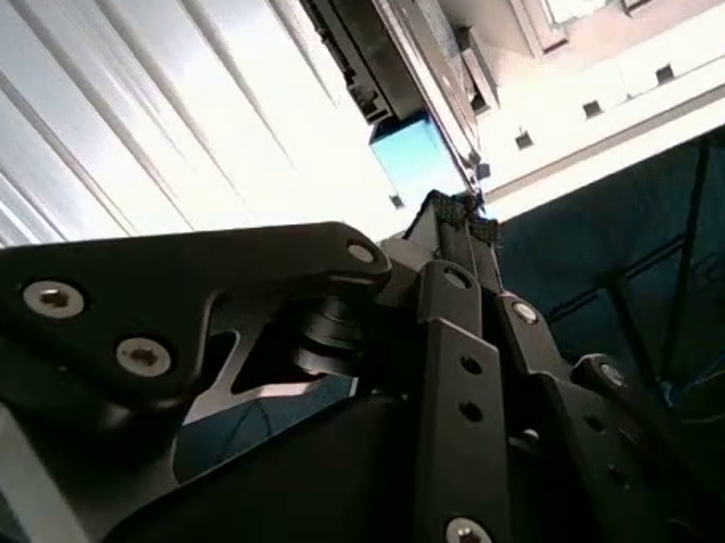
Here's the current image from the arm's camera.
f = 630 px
- Need to know the nearer one: pixel (x=591, y=5) or pixel (x=698, y=424).
- pixel (x=591, y=5)
- Checking: how far is pixel (x=242, y=5) from my camera right now?
- about 324 millimetres
- Check whether the distance from the camera to pixel (x=193, y=48) is below 500 millimetres. (Y/N)
- Y
- Determine the distance from pixel (x=242, y=5) to pixel (x=233, y=341).
- about 272 millimetres
- what is distance of pixel (x=166, y=180) to the camera
- about 381 millimetres
- So how far is pixel (x=193, y=48) from pixel (x=579, y=172)?
- about 219 millimetres
- How far into the scene is pixel (x=233, y=341), counting from the camera?
- about 97 millimetres
- Find the distance between pixel (x=579, y=172) and the camera.
- about 349 millimetres
